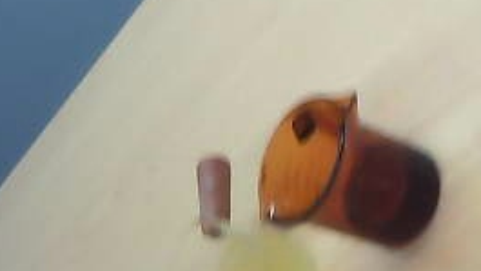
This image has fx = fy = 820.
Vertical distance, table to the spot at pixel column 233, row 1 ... 0.0 inches
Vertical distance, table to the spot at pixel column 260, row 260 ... 1.2 inches
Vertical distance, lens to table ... 9.9 inches
